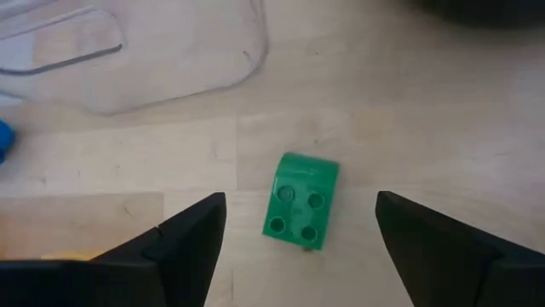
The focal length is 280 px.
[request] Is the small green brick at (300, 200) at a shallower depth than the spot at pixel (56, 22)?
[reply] Yes
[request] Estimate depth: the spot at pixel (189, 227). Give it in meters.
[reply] 0.073m
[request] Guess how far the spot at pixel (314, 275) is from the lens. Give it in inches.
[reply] 6.2in
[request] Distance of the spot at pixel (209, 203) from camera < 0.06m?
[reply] No
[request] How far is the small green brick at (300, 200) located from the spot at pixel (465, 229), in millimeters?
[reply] 86mm
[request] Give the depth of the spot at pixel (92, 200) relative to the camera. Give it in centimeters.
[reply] 19.3cm
